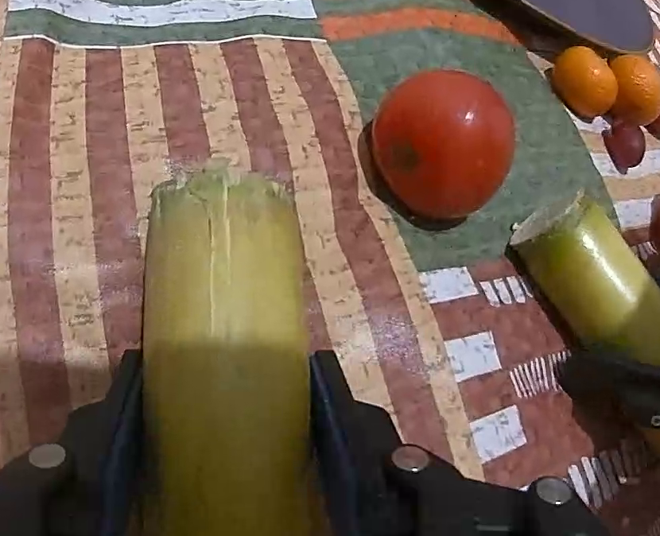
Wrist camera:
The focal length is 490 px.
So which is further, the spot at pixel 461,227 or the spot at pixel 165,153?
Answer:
the spot at pixel 461,227
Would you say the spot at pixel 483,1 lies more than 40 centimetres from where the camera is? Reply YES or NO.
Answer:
NO
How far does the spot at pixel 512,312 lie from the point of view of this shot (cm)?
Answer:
15.0 centimetres
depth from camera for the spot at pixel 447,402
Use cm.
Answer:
13.0 centimetres
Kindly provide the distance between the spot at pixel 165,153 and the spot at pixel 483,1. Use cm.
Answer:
18.1 centimetres
